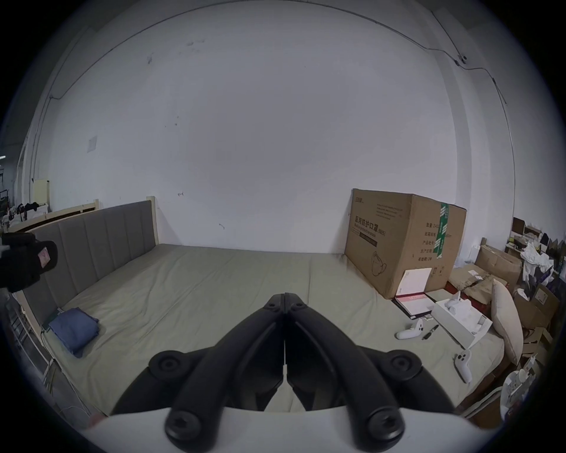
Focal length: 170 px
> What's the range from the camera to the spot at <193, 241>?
114.6 centimetres
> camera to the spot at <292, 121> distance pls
99.4 centimetres
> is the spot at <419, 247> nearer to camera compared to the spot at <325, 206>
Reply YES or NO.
YES
